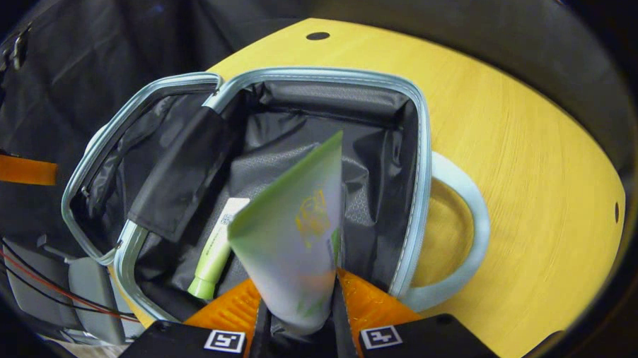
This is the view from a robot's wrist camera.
Q1. Need to know if pixel x=196, y=39 is further from the camera than pixel x=331, y=293. Answer yes or no.
A1. yes

Q2. depth check: pixel x=395, y=185 beyond pixel x=235, y=34? Answer yes or no.
A2. no

Q3. From where this photo was taken, how far away is pixel x=282, y=167?
A3. 238mm

Q4. Check whether the distance from the camera to pixel x=358, y=182 is below 300mm. Answer yes or no.
A4. yes

Q5. Give an estimate of the distance between pixel x=196, y=39 and pixel x=358, y=182.
A5. 813mm

